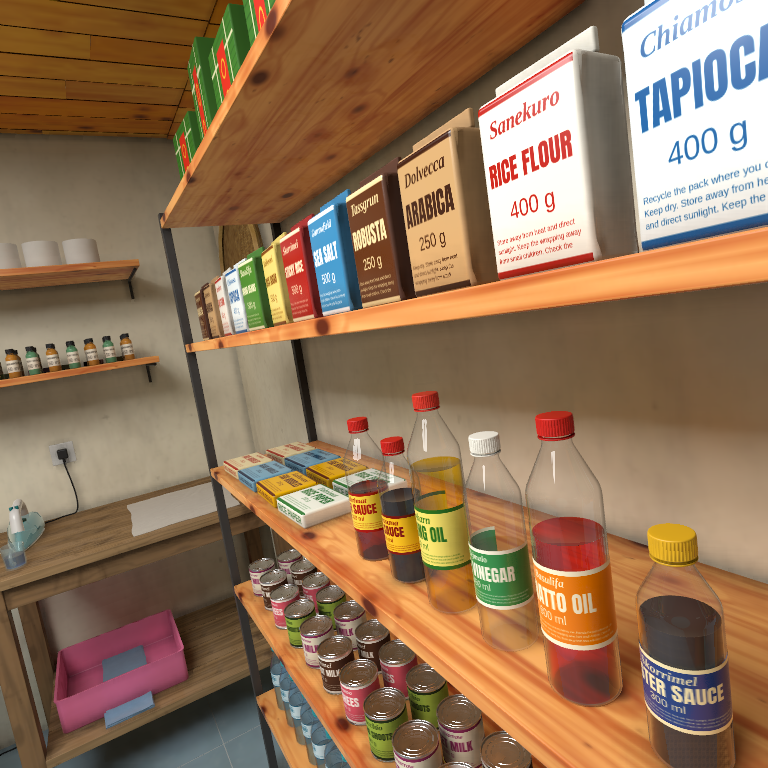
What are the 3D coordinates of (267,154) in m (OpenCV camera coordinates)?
(-0.228, -0.449, 1.031)

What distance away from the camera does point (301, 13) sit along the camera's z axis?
591 millimetres

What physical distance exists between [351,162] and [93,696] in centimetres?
187.2

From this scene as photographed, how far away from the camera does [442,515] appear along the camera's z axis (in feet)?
2.04

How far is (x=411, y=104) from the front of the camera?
896 millimetres

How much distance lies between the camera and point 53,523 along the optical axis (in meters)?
2.05

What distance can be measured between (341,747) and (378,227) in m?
0.92

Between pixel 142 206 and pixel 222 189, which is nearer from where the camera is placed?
pixel 222 189

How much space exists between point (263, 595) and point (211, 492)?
78.2 centimetres

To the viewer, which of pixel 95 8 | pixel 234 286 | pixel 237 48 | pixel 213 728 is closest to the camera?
pixel 237 48

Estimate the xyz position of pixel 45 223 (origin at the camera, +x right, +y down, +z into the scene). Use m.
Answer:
(-1.337, -0.634, 2.081)

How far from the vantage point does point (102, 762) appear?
1.91 meters

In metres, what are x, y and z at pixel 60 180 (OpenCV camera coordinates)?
(-1.291, -0.812, 2.102)

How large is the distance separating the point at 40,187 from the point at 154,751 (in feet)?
7.16

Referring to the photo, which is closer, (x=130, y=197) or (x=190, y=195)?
(x=190, y=195)

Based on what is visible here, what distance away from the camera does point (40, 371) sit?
1855 mm

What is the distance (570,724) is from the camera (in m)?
0.45

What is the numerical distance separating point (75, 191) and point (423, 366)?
1819 millimetres

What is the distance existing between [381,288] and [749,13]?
1.314ft

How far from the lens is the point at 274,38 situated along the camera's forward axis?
0.63 metres

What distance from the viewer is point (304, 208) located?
1.50m

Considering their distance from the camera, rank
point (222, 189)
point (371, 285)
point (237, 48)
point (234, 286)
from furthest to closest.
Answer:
point (222, 189) → point (234, 286) → point (237, 48) → point (371, 285)

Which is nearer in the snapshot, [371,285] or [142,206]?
[371,285]
